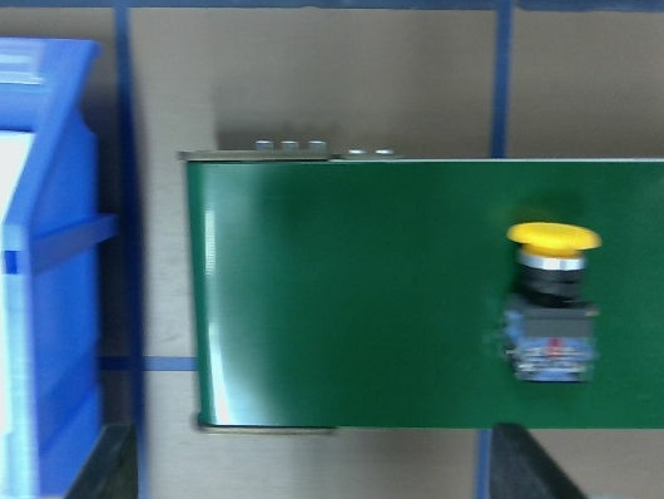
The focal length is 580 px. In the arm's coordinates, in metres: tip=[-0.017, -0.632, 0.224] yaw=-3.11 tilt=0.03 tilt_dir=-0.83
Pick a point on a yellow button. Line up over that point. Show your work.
Yellow button: pixel (553, 240)
Spot straight below the gripper: (304, 304)
Offset right in the image ≈ 0.126 m
Offset up in the image ≈ 0.036 m
Image right, in the arm's axes = (cos(yaw), sin(yaw)) = (cos(-3.11), sin(-3.11)) = (-1.000, -0.032)
Image up, in the arm's axes = (-sin(yaw), cos(yaw)) = (0.032, -1.000)
Move = offset right · image right + offset up · image up = 0.126 · (-1.000, -0.032) + 0.036 · (0.032, -1.000) = (-0.125, -0.040) m
New position = tip + move = (-0.017, -0.632) + (-0.125, -0.040) = (-0.142, -0.672) m
Length of the move = √((-0.125)² + (-0.040)²) = 0.131 m
Already lined up (within 0.02 m)? 0.131 ≥ 0.02, so no
